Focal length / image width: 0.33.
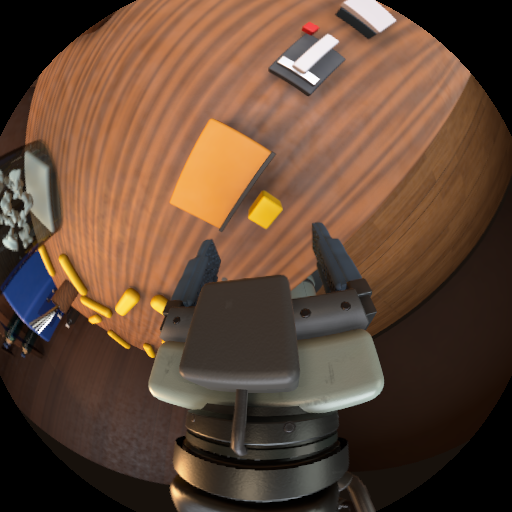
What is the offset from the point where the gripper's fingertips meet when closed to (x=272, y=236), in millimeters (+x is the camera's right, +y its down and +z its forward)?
(23, -23, 150)

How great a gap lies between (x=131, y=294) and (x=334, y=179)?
0.58 m

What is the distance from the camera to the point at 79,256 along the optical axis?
0.36 metres

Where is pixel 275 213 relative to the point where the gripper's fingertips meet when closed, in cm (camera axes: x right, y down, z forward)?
(1.7, -3.9, 4.3)

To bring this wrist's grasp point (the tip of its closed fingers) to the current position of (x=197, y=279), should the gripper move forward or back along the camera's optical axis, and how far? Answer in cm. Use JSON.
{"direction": "back", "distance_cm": 4.4}

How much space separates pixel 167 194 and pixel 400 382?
3564 millimetres

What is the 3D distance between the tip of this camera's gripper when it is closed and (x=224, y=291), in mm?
107

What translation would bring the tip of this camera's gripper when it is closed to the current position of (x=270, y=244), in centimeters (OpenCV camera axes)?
(2.0, -0.9, 16.1)

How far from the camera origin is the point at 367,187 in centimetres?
23.6

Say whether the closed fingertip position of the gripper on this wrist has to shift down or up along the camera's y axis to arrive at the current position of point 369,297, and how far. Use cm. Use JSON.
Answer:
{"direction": "down", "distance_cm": 3.4}

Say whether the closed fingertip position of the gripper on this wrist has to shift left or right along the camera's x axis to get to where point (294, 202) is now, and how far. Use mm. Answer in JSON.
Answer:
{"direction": "right", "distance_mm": 57}

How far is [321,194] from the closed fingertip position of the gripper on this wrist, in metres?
0.17

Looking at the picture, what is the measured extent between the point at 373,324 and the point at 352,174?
2724mm

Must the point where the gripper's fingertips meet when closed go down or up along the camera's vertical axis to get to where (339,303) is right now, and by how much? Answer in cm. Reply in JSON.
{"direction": "down", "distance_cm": 3.2}

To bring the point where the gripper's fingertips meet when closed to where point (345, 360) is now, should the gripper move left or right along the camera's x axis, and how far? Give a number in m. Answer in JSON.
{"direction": "right", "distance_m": 0.024}

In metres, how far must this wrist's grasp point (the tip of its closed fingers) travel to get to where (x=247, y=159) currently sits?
0.11

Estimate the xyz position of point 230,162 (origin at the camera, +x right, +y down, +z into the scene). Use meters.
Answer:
(-0.031, -0.112, 0.181)

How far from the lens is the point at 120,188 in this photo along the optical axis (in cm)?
24.3

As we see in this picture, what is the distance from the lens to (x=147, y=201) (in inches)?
10.41

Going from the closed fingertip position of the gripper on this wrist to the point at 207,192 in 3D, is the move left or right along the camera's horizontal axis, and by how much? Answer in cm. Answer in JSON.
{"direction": "left", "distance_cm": 7.0}
